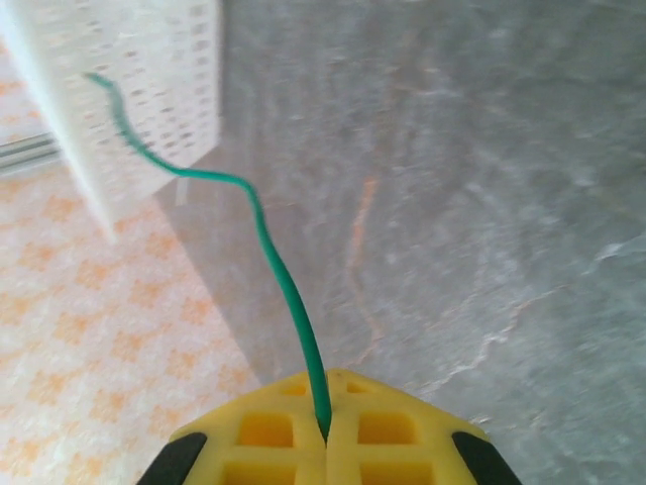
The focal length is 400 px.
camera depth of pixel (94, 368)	64.1 cm
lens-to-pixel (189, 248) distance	66.5 cm
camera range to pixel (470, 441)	6.1 cm
